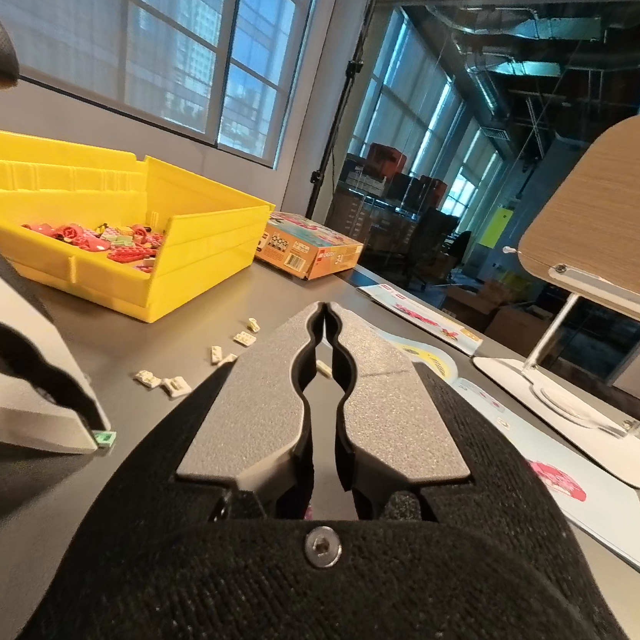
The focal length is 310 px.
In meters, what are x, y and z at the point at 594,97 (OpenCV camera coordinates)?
(3.347, -2.691, 3.825)

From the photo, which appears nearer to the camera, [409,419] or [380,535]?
[380,535]

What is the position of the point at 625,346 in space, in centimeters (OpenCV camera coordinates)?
(319.8, 29.3, 317.1)

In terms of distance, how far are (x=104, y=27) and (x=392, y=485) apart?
10.622 feet

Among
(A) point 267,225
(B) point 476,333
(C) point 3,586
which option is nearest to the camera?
(C) point 3,586

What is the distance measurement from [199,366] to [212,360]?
1.2 centimetres

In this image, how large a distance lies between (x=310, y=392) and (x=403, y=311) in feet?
1.121

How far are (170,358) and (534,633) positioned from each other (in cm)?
26.0

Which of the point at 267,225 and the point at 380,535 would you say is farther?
the point at 267,225

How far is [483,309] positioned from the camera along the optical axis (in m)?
2.772

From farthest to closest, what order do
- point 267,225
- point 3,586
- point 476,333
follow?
point 476,333 > point 267,225 > point 3,586

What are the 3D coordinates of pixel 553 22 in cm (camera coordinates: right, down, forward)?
(206.7, -261.1, 281.3)

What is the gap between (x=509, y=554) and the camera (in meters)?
0.050

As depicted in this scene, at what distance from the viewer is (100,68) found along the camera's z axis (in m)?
2.253

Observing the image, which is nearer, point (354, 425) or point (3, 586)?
point (354, 425)

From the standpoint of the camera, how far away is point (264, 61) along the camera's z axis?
117.94 inches

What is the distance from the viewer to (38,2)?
1.944 metres

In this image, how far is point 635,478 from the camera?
314 mm

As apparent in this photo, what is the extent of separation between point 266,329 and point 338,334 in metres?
0.247

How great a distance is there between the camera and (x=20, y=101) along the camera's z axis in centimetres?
201.8

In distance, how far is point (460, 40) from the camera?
3653 mm

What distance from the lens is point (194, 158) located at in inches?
113.69

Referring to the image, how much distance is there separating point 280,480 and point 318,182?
3.528 ft
